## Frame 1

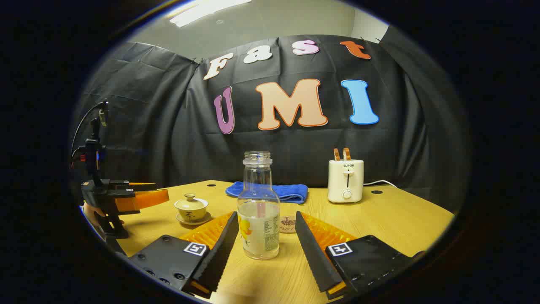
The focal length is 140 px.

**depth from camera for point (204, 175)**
roughly 0.944 m

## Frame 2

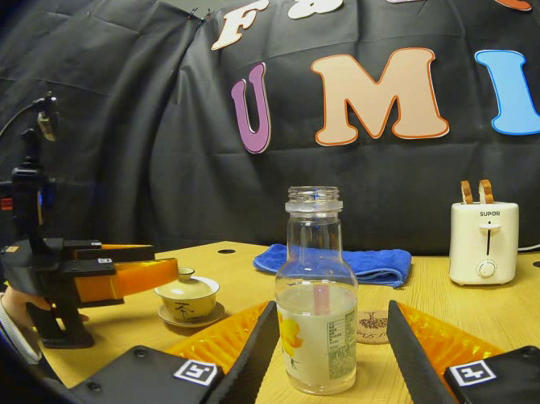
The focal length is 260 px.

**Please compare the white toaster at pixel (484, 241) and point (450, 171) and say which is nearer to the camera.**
the white toaster at pixel (484, 241)

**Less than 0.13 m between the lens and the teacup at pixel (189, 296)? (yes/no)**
no

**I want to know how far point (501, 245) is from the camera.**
roughly 0.292 m

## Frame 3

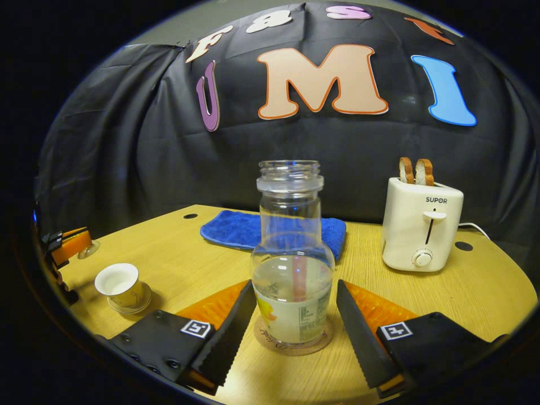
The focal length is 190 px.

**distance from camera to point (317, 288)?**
roughly 0.102 m

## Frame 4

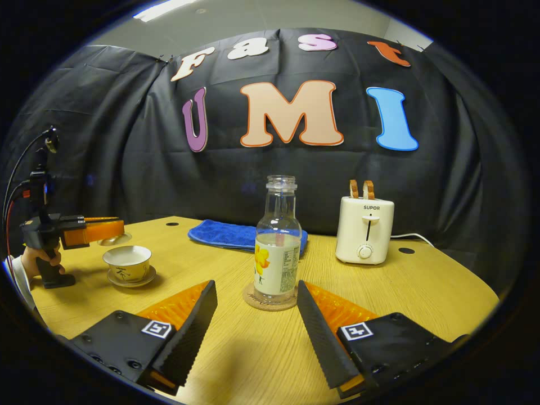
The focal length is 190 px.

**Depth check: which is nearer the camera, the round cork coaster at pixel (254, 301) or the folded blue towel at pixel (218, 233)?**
the round cork coaster

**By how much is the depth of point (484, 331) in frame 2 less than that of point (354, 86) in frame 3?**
0.165 m

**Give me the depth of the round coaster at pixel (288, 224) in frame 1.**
roughly 0.275 m

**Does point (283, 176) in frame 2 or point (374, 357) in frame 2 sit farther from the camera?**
point (283, 176) in frame 2

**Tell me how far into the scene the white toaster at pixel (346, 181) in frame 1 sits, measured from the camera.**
roughly 0.394 m

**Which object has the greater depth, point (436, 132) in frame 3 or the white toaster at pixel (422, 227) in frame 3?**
point (436, 132) in frame 3

